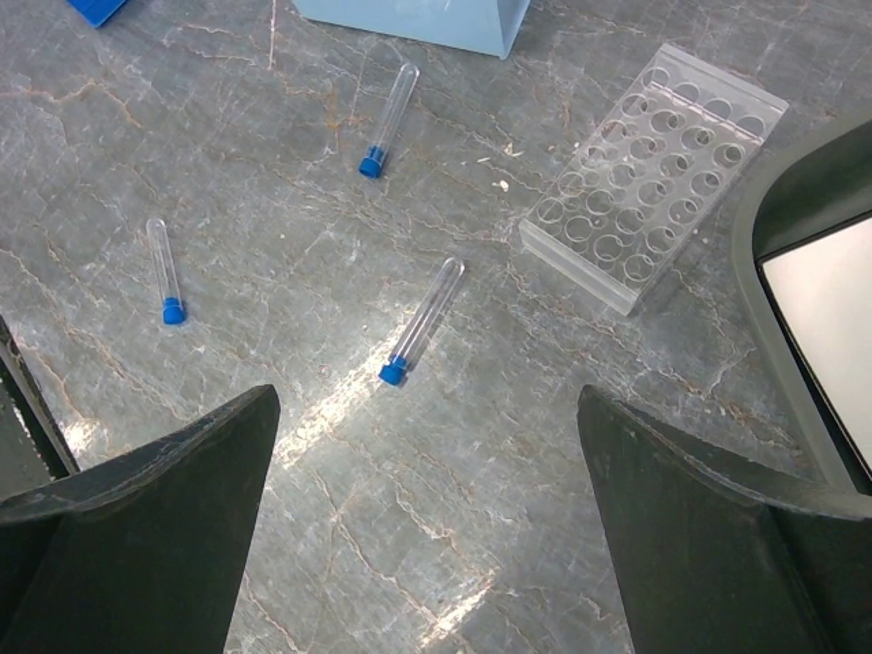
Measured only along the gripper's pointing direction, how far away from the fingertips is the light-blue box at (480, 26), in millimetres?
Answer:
279
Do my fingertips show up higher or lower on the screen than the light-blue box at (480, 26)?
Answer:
lower
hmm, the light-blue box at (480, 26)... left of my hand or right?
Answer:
right
